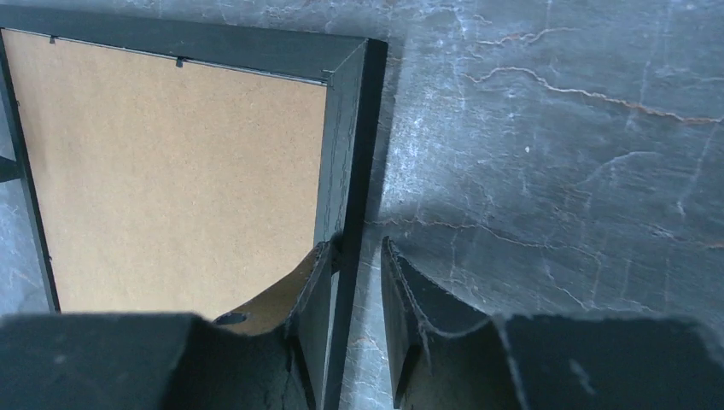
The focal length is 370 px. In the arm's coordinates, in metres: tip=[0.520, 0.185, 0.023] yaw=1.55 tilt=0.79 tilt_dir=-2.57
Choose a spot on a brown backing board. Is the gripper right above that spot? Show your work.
Brown backing board: at (174, 149)
Spot straight below the gripper: (368, 239)
Error right in the image ~ -0.116 m
Error up in the image ~ 0.034 m
Image right, in the arm's axes = (cos(yaw), sin(yaw)) = (cos(1.55), sin(1.55)) = (0.021, 1.000)
Image up, in the arm's axes = (-sin(yaw), cos(yaw)) = (-1.000, 0.021)
Move = error right * image right + error up * image up = -0.116 * (0.021, 1.000) + 0.034 * (-1.000, 0.021) = (-0.036, -0.115) m
Target = tip + move = (0.520, 0.185) + (-0.036, -0.115) = (0.484, 0.070) m
Length of the move = sqrt((-0.036)**2 + (-0.115)**2) = 0.121 m
Lined up (within 0.02 m)? 0.121 >= 0.02, so no
